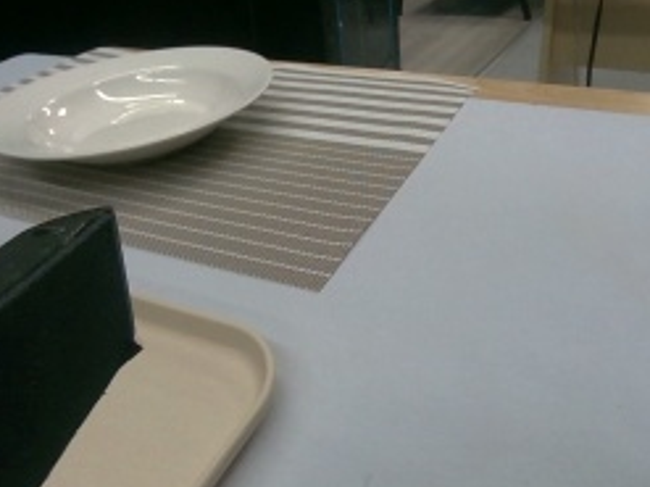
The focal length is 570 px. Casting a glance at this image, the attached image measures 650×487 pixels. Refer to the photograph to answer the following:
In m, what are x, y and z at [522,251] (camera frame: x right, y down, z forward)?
(0.100, 0.004, 0.281)

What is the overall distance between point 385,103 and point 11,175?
0.923 ft

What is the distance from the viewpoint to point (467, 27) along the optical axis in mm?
3006

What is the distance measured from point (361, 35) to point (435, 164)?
1.691 metres

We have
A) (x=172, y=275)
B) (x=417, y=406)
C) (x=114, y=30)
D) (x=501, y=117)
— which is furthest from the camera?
(x=114, y=30)

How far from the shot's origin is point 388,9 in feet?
6.839

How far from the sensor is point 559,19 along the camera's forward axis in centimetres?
139.0

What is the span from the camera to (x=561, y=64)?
1.442 meters

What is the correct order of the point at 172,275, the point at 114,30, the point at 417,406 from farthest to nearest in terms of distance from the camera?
the point at 114,30 > the point at 172,275 > the point at 417,406

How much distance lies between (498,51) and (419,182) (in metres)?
2.560

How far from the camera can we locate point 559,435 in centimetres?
19.4

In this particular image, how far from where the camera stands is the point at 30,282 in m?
0.069

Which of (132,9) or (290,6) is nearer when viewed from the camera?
(132,9)

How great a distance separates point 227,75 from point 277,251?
22.5cm

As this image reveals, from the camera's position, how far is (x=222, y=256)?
0.309 meters

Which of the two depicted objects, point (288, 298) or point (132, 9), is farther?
point (132, 9)

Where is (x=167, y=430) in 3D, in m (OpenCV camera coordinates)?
(-0.058, 0.069, 0.216)

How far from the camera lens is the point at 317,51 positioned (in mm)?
1634

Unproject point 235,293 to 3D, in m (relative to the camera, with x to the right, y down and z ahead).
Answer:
(-0.043, 0.024, 0.283)

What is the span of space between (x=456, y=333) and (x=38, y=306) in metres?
0.196

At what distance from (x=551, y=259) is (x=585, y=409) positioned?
0.091 metres

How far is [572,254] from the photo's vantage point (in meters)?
0.275
